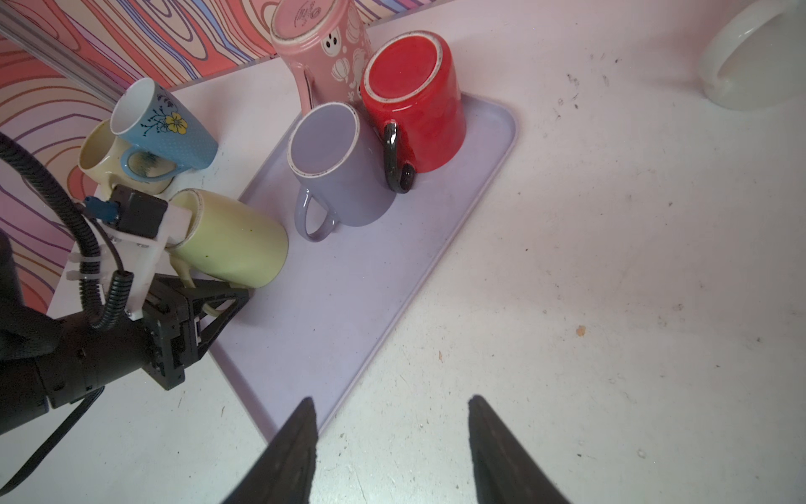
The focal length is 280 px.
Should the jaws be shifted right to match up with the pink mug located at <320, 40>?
no
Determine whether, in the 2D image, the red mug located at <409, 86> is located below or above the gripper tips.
above
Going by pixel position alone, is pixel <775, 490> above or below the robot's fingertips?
below
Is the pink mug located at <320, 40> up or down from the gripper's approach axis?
up
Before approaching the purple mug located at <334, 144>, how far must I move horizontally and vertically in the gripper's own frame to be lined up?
1.6 inches to the left, 2.2 inches up
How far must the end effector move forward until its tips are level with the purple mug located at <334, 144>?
7.6 inches
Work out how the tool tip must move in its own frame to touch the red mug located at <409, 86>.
0.9 inches to the right, 3.8 inches up, 7.8 inches forward
